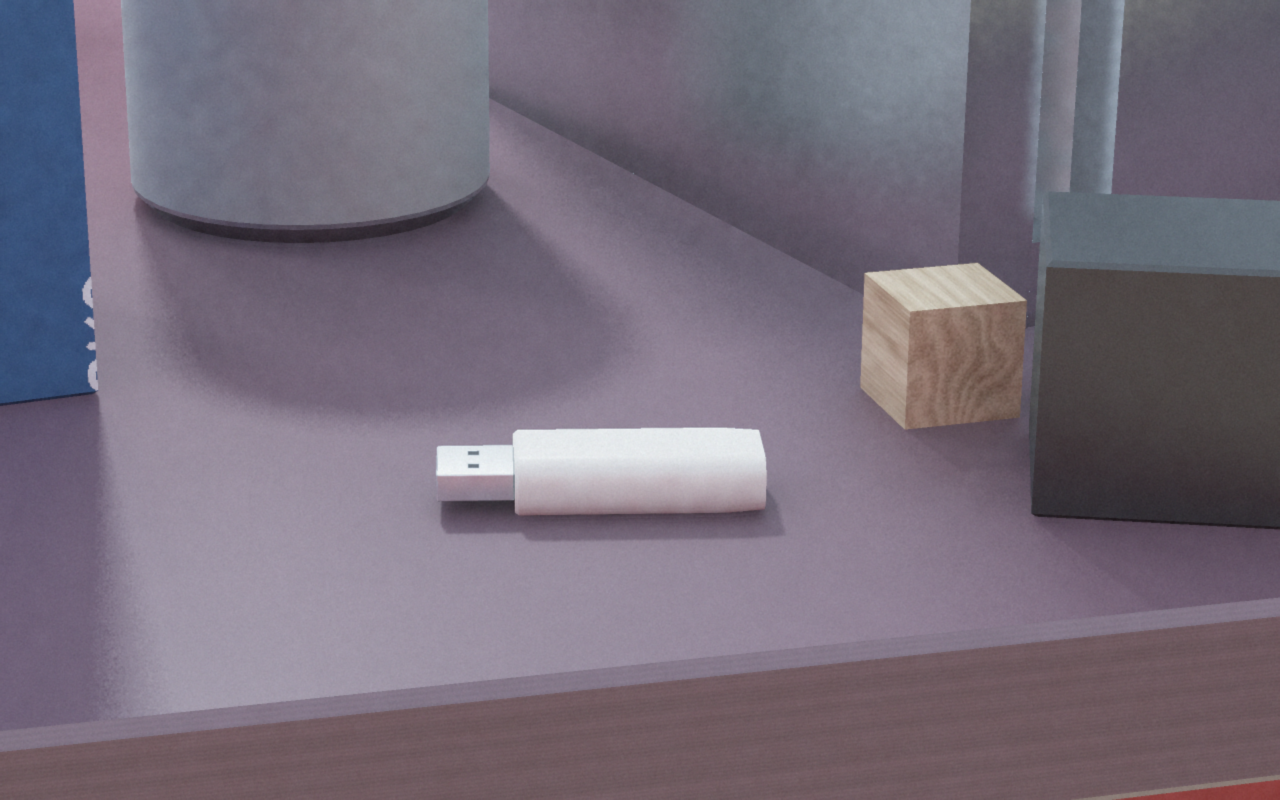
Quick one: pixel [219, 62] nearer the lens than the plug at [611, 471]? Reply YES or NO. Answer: NO
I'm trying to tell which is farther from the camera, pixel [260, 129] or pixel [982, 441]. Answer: pixel [260, 129]
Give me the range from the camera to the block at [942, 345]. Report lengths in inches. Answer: 18.5 in
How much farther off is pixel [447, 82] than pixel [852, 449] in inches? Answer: 4.0 in
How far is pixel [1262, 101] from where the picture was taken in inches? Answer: 20.4 in
